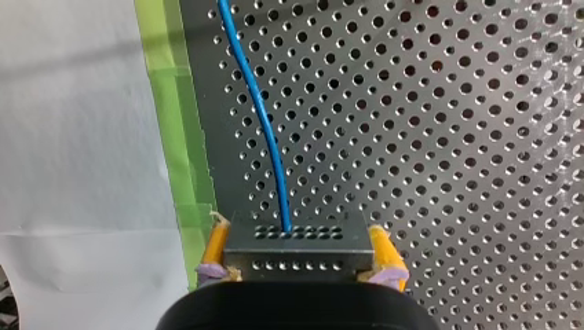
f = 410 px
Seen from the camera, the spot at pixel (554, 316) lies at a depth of 37cm.
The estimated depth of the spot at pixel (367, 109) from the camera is 34cm.
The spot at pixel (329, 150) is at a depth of 36cm.
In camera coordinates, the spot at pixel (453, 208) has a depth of 35cm.
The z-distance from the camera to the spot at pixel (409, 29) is 32cm.
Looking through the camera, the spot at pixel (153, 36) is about 36cm away.
